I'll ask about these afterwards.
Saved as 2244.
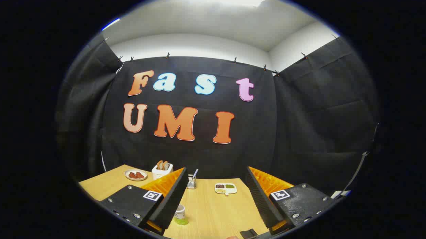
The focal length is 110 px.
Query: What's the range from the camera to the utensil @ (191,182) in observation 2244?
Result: 66.1 cm
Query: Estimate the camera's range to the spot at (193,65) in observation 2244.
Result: 104.3 cm
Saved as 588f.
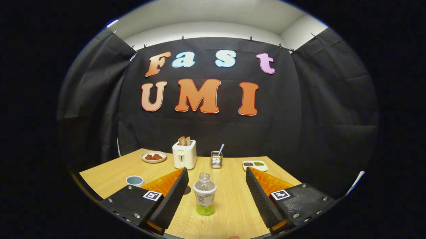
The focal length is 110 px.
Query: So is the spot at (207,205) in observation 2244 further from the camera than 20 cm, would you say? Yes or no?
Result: yes
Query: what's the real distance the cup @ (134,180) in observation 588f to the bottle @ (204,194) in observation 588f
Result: 32.4 cm
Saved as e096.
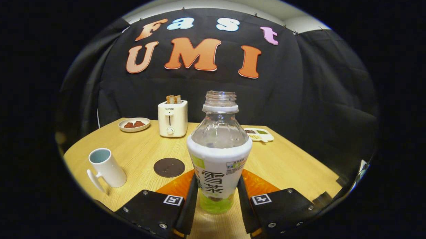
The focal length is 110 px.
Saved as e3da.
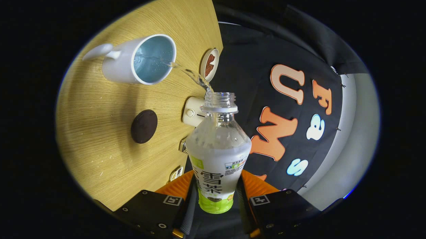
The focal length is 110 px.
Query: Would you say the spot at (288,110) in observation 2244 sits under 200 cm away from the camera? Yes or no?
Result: yes
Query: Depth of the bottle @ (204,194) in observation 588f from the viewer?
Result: 20.4 cm
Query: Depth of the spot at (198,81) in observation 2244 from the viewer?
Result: 100.3 cm
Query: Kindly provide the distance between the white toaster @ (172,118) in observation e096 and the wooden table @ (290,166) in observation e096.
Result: 50.0 cm
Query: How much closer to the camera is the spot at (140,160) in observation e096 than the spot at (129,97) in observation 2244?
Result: 63.8 cm
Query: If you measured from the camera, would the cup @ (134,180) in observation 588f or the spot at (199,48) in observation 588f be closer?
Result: the cup @ (134,180) in observation 588f
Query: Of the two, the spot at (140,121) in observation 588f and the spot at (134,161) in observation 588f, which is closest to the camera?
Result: the spot at (134,161) in observation 588f
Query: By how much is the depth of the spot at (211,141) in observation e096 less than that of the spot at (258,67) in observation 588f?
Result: 75.9 cm
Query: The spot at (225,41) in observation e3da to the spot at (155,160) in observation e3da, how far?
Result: 101.8 cm
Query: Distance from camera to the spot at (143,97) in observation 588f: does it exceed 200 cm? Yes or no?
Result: no
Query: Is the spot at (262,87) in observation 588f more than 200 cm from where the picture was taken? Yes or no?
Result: no
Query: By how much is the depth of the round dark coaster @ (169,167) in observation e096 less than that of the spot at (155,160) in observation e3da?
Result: 5.9 cm
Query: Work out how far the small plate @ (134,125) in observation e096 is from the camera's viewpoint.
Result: 53.2 cm
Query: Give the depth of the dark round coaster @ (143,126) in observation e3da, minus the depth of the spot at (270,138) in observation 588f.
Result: -56.2 cm
